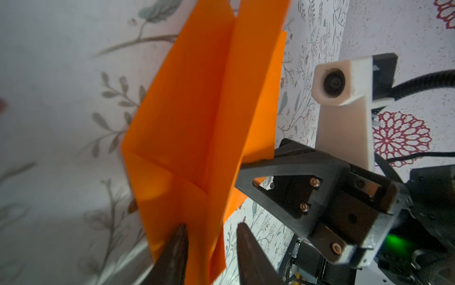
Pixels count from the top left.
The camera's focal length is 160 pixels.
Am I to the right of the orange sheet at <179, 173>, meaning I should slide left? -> Yes.
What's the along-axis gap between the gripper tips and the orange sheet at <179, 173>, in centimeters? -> 0.8 centimeters.
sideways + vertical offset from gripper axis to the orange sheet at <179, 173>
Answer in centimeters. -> Left by 1.8 centimeters, up by 3.4 centimeters.
